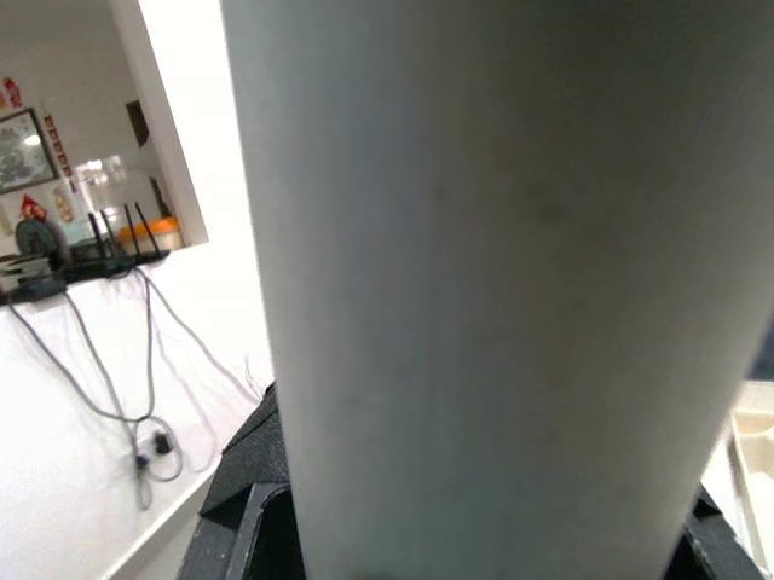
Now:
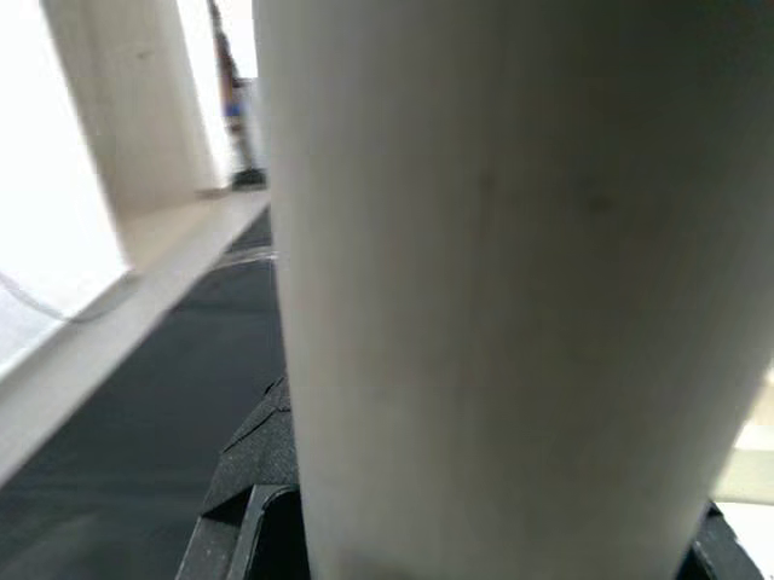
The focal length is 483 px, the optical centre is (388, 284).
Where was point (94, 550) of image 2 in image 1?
out of view
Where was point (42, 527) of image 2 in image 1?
out of view
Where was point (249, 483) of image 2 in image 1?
on the gripper
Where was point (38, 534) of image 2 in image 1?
out of view
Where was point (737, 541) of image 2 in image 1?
on the gripper
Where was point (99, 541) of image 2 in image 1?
out of view
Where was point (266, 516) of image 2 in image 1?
on the gripper
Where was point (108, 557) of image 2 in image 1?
out of view
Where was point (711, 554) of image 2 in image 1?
on the gripper
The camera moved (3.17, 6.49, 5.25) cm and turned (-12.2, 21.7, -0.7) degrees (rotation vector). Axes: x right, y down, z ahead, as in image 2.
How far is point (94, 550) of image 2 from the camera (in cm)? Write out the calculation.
Match in image 1: out of view, so can't triangulate
Depth ~ 25.5 cm
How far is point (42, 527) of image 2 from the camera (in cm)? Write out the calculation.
Match in image 1: out of view, so can't triangulate
Depth ~ 26.9 cm
